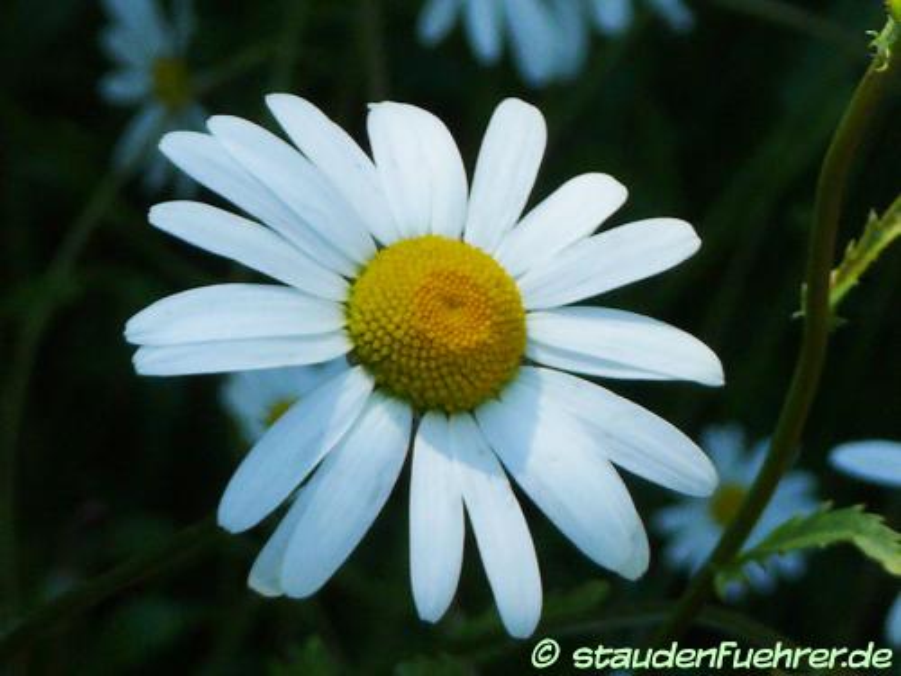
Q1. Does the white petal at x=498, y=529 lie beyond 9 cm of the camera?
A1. Yes.

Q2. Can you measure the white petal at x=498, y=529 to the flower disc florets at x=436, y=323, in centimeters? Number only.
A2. 1.9

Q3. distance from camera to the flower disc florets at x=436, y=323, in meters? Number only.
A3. 0.193

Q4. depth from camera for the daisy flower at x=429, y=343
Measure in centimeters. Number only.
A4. 19.2

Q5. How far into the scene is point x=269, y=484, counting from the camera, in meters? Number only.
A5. 0.179

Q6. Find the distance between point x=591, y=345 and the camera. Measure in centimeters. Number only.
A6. 19.7

